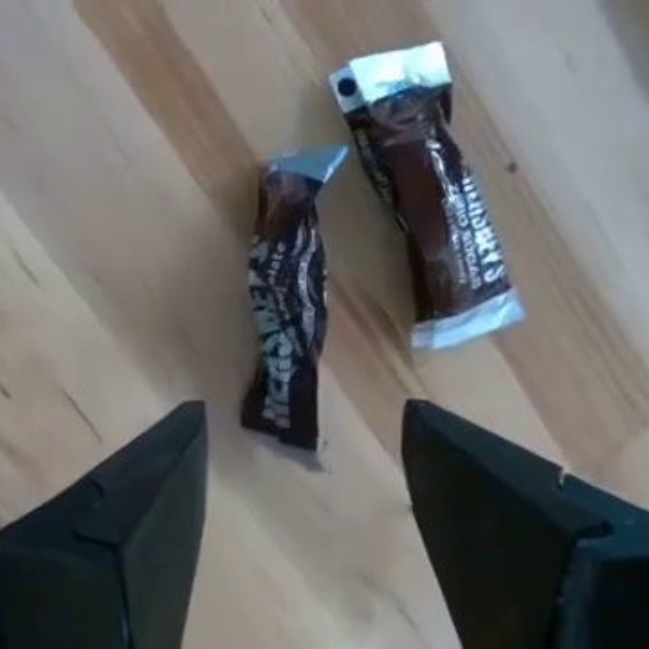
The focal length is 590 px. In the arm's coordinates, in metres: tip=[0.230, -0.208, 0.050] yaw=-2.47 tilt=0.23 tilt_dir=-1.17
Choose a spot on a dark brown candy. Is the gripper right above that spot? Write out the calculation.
Dark brown candy: at (289, 260)
Where the gripper would land: (285, 368)
Error right in the picture ≈ 0.000 m
Error up in the picture ≈ 0.029 m
Picture right, in the arm's axes = (cos(yaw), sin(yaw)) = (cos(-2.47), sin(-2.47)) = (-0.783, -0.622)
Picture up, in the arm's axes = (-sin(yaw), cos(yaw)) = (0.622, -0.783)
Move = error right × picture right + error up × picture up = 0.000 × (-0.783, -0.622) + 0.029 × (0.622, -0.783) = (0.018, -0.023) m
Target = tip + move = (0.230, -0.208) + (0.018, -0.023) = (0.248, -0.231) m
Length of the move = √(0.018² + (-0.023)²) = 0.029 m
Lined up (within 0.02 m)? 0.029 ≥ 0.02, so no
